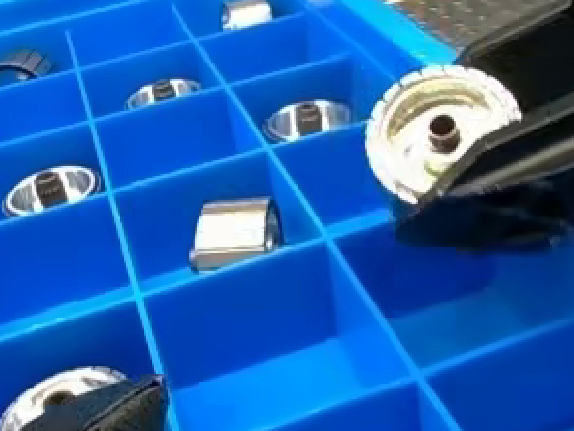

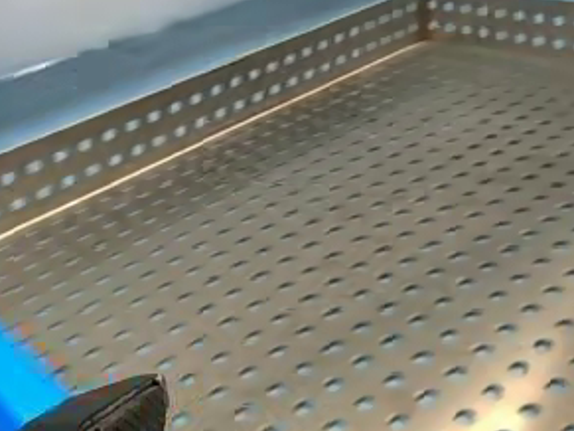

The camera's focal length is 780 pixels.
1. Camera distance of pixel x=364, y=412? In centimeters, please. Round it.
around 26 centimetres
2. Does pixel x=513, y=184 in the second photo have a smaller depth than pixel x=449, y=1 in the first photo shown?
yep
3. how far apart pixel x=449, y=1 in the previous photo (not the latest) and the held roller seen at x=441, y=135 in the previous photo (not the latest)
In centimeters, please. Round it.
around 34 centimetres
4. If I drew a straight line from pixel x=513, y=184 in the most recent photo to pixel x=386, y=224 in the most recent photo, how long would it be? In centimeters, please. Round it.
around 7 centimetres
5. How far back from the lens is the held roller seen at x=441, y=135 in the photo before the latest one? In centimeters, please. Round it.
around 17 centimetres
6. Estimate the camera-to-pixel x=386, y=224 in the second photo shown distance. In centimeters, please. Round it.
around 36 centimetres
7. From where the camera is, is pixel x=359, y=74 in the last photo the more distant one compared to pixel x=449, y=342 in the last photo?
yep
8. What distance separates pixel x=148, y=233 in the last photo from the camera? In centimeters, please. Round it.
around 39 centimetres
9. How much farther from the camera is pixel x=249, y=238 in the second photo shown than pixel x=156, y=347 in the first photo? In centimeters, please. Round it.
17 centimetres
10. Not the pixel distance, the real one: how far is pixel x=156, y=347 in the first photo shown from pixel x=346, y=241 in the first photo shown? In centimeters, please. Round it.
around 6 centimetres
